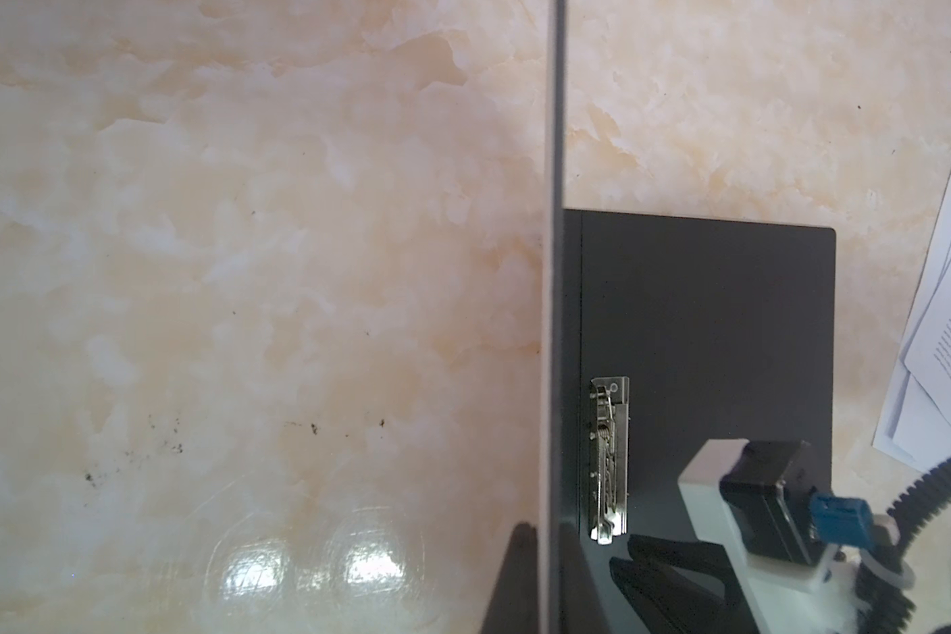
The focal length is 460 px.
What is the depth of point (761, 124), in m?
0.348
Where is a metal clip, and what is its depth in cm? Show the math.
Location: (609, 388)
Opposite edges: (608, 377), (608, 543)
Size in the image = 543 − 377 = 166 px
Real size ≈ 10.2 cm
Distance from the camera = focal length × real size ÷ size in the image = 460 × 10.2 ÷ 166 = 28.3 cm
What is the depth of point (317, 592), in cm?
24.4
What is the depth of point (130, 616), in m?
0.216
